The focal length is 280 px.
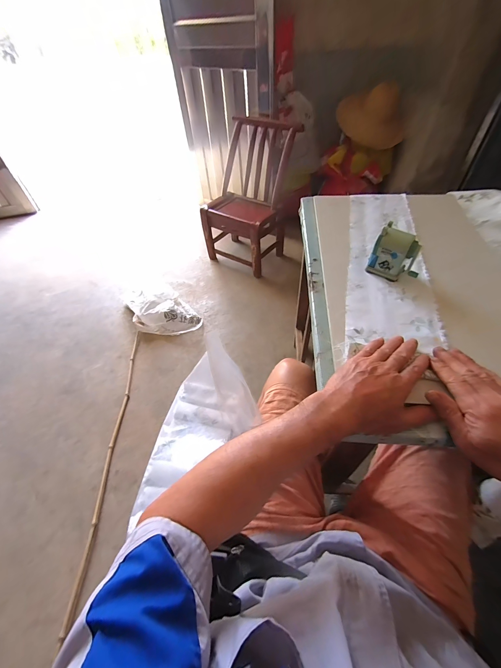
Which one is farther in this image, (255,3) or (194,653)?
(255,3)

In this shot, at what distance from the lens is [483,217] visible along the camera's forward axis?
0.633 metres

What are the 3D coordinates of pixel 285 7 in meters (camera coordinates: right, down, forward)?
(0.180, -1.676, 1.417)

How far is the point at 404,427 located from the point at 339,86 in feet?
7.046

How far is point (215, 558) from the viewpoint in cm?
37.4

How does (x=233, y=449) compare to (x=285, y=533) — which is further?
(x=285, y=533)

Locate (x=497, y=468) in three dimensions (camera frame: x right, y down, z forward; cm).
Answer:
(26.1, 14.3, 29.2)

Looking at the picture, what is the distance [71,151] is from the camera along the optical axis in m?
2.035

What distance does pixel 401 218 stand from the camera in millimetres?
648

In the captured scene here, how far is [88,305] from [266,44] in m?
1.482

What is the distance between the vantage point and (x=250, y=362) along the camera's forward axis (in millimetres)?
1174

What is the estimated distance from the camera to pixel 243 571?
1.173 feet

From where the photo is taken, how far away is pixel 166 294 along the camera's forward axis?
4.308 feet

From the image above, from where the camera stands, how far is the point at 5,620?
0.693 meters

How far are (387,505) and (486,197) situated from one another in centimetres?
73.4

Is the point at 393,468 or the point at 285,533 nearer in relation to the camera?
the point at 285,533

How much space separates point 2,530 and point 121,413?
0.437m

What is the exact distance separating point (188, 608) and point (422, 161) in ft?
6.509

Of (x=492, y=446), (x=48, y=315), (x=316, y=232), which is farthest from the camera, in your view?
(x=48, y=315)

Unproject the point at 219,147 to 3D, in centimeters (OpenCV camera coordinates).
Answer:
(-18.7, -112.1, 165.3)

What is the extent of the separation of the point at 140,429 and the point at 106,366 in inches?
13.44

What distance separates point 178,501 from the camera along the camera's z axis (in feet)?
0.915

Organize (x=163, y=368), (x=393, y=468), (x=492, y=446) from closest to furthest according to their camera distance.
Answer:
1. (x=492, y=446)
2. (x=393, y=468)
3. (x=163, y=368)
